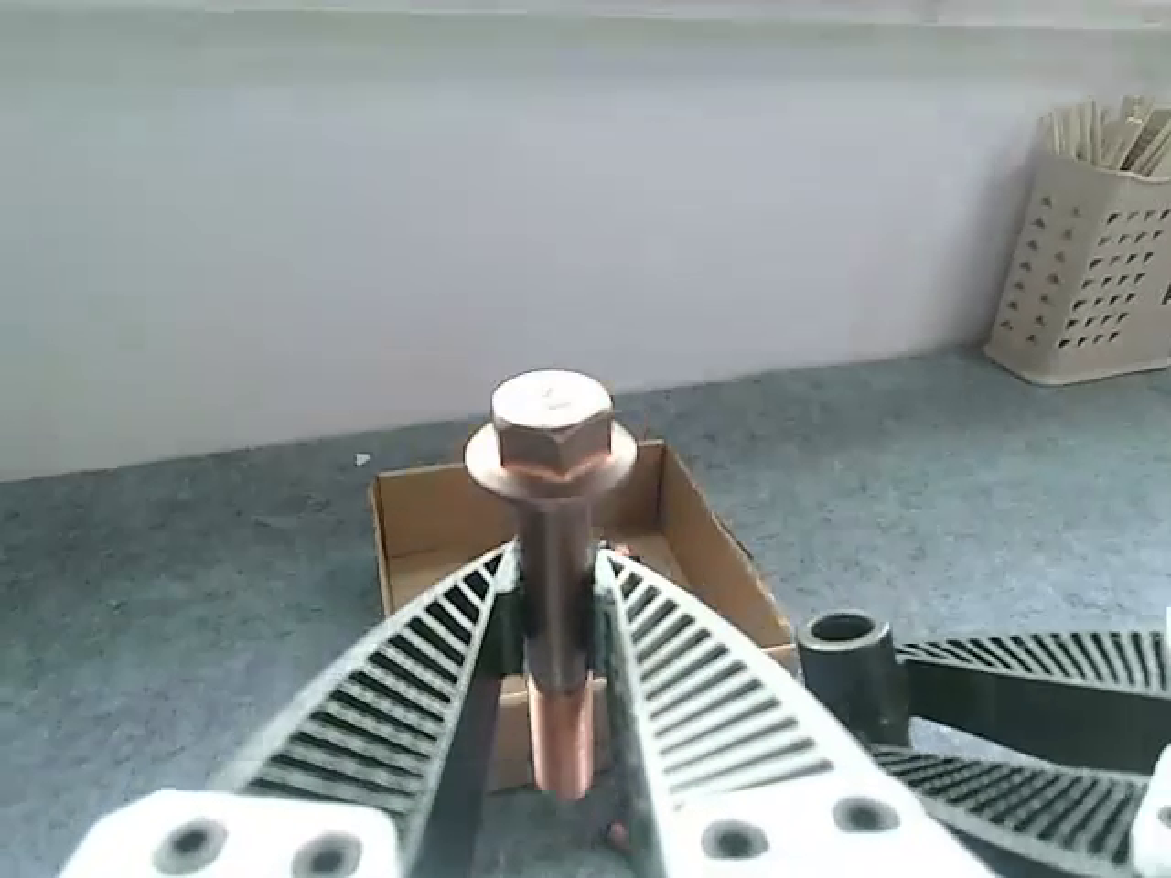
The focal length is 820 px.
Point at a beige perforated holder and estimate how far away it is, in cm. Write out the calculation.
Location: (1087, 267)
Edge pixels: (1071, 383), (1117, 172)
Apparent span = √((1117 − 1071)² + (383 − 172)²) = 216 px
True span ≈ 16.0 cm
Distance = focal length × true span ÷ apparent span = 820 × 16.0 ÷ 216 = 60.7 cm
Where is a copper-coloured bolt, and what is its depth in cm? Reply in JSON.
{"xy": [549, 436], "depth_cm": 9.8}
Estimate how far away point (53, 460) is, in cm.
46.3
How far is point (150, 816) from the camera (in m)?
0.07
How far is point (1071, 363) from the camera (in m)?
0.62
